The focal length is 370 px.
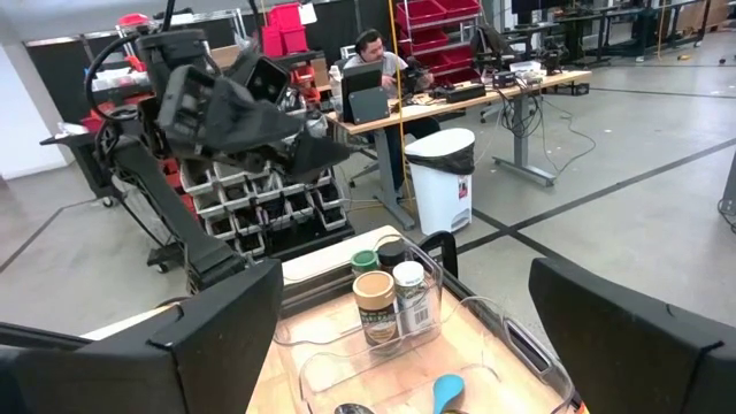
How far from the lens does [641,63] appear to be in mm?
5349

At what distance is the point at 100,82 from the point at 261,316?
2.610 metres

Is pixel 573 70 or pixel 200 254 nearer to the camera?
pixel 200 254

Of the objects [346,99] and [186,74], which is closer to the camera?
[186,74]

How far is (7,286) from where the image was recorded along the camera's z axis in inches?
104.31

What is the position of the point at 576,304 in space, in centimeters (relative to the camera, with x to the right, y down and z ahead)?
(4.8, 2.2, 8.5)

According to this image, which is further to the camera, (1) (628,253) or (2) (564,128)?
(2) (564,128)

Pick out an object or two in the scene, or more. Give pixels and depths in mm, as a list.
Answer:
- table (497, 96): 2399 mm

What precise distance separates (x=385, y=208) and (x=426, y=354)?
2363 millimetres

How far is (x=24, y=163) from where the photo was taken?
438.5 cm

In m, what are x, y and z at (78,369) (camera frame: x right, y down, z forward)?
(-0.033, 0.018, 0.042)

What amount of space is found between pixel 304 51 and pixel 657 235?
2.224 m

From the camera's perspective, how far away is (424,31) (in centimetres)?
484.3

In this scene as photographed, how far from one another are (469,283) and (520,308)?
0.983 ft

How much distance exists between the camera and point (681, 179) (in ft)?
8.188

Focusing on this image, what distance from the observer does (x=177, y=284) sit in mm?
2291

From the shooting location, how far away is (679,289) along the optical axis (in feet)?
5.421

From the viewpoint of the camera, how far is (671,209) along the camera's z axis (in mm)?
2208
